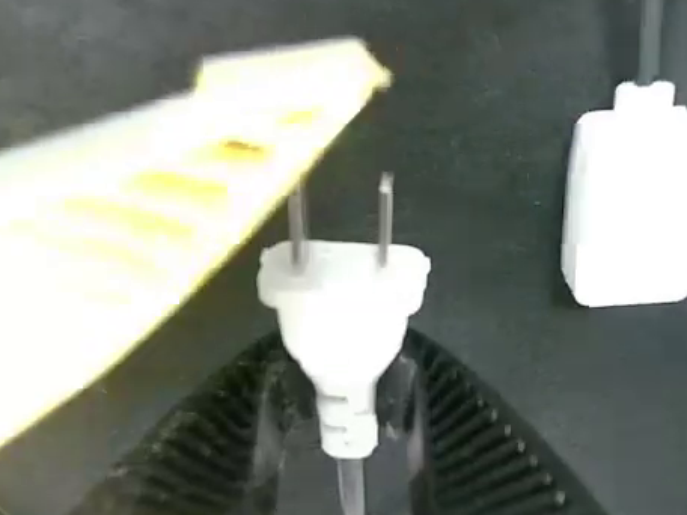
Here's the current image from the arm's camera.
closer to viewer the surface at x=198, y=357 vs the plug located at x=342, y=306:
the plug located at x=342, y=306
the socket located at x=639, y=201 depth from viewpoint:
17 centimeters
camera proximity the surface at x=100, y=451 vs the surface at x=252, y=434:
the surface at x=252, y=434
